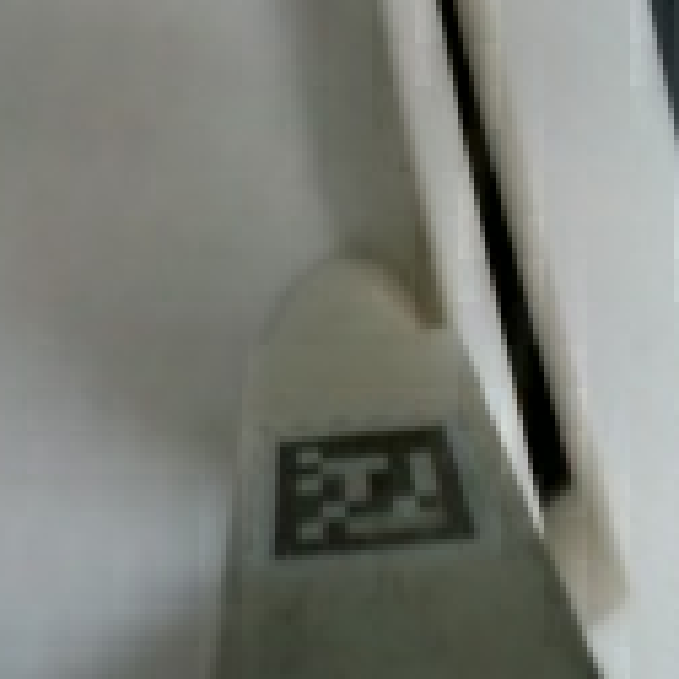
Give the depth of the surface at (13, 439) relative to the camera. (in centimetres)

Approximately 14.8 cm.

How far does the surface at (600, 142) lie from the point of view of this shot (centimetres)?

Its depth is about 12.0 cm.

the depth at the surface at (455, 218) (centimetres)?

It's about 12.9 cm away.

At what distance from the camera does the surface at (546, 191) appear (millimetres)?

Depth: 121 mm.

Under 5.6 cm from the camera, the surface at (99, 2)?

no

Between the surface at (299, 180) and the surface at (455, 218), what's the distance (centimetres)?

Approximately 2.9 cm.

